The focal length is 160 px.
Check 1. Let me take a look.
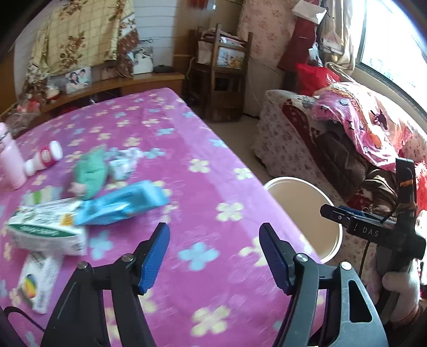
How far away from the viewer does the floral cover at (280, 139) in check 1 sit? about 81.1 centimeters
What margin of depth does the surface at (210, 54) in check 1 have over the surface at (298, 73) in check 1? about 27.6 centimeters
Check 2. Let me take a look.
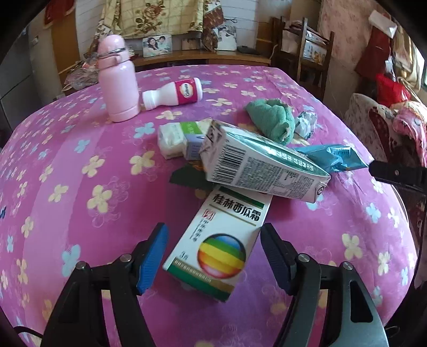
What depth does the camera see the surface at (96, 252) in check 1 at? about 15.7 centimeters
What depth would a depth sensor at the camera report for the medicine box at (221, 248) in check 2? about 10.9 centimeters
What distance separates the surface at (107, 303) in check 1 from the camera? about 11.8 centimeters
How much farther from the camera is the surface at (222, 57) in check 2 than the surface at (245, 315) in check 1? 88.6 centimeters
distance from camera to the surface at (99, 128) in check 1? about 35.9 centimeters
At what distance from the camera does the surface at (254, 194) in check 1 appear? about 26.5 centimeters
